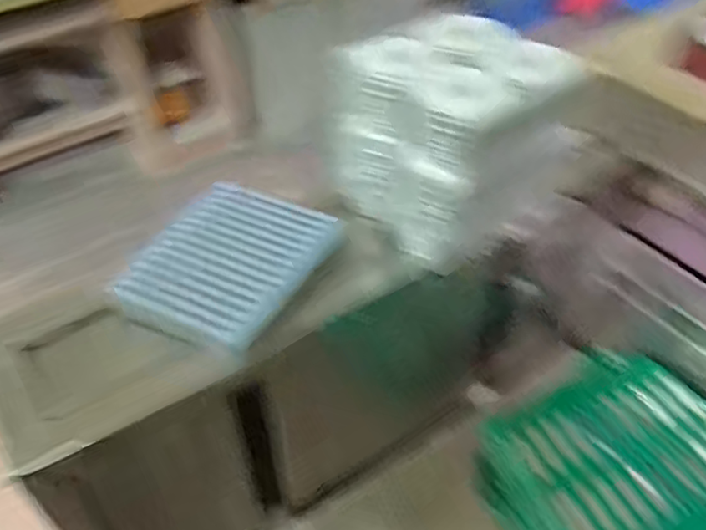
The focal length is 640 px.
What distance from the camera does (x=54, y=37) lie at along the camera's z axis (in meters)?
2.027

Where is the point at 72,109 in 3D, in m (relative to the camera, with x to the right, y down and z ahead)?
(-0.994, -0.552, 2.268)

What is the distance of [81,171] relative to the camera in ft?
8.700

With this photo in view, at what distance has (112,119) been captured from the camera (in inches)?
95.59

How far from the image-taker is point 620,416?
67.8 cm

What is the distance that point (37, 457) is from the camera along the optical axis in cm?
40.8

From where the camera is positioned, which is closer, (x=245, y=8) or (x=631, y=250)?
(x=631, y=250)

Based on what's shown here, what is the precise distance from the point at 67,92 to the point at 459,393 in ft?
6.516

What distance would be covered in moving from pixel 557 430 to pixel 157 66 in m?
2.074

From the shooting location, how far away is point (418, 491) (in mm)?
1017

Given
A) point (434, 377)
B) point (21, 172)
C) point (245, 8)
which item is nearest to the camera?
point (434, 377)

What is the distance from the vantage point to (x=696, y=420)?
68.3 centimetres

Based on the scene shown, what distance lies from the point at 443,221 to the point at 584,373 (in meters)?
0.317

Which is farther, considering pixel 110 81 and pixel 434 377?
pixel 110 81

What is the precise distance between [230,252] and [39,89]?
6.588ft

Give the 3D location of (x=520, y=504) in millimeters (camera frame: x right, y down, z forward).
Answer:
(167, 238, 635)

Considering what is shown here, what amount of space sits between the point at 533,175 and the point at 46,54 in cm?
200.8

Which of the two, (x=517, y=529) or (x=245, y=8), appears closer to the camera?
(x=517, y=529)

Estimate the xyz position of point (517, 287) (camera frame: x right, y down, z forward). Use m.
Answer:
(0.199, 0.027, 0.770)

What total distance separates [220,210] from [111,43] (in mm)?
1858

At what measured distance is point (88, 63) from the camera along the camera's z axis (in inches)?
85.15

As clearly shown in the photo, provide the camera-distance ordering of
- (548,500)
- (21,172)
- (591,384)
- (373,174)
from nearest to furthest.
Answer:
(373,174) → (548,500) → (591,384) → (21,172)

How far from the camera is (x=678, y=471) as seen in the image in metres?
0.648
